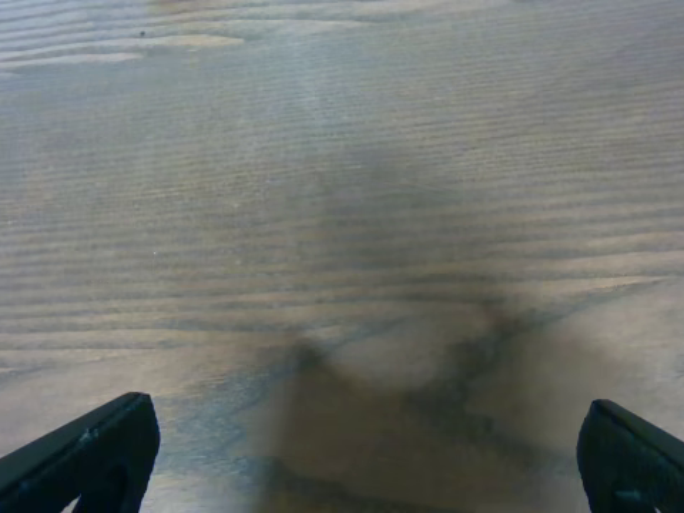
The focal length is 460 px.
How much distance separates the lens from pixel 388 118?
23.3 cm

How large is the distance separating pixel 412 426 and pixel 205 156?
0.528ft

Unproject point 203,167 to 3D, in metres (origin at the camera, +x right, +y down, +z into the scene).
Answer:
(-0.068, -0.044, 0.231)

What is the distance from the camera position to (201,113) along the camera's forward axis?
0.815 feet

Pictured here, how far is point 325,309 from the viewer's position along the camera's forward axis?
0.623 ft

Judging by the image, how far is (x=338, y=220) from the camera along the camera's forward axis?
209 mm

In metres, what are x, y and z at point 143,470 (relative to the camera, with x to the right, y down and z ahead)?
(-0.040, 0.043, 0.094)

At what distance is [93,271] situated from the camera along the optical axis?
0.690ft

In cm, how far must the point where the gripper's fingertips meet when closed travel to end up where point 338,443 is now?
7.9

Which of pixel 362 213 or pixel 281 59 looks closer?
pixel 362 213

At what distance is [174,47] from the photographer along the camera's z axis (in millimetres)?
275

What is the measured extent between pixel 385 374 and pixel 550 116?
151mm

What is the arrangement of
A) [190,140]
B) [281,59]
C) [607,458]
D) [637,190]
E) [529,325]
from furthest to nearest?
[281,59]
[190,140]
[637,190]
[529,325]
[607,458]

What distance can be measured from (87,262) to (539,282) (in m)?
0.20

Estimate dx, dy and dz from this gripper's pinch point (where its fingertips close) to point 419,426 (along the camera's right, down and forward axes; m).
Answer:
(0.024, 0.028, 0.070)

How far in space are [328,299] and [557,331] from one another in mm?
91

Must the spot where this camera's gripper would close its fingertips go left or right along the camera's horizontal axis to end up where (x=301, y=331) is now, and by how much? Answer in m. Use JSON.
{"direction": "left", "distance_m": 0.020}

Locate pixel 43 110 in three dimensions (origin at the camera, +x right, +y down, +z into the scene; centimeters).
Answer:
(-16.5, -8.1, 26.2)

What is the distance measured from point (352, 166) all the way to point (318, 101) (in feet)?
0.15

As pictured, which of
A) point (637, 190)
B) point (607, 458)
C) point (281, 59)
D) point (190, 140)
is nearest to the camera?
point (607, 458)

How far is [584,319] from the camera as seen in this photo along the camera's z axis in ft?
0.58

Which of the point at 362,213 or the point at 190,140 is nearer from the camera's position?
the point at 362,213

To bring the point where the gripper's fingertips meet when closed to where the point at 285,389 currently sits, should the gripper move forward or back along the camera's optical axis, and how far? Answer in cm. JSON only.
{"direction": "forward", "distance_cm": 8.2}

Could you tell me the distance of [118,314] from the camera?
199 millimetres

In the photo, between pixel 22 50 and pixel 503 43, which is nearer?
pixel 503 43

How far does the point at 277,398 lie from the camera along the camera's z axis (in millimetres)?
176

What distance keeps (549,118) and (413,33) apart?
3.65 inches
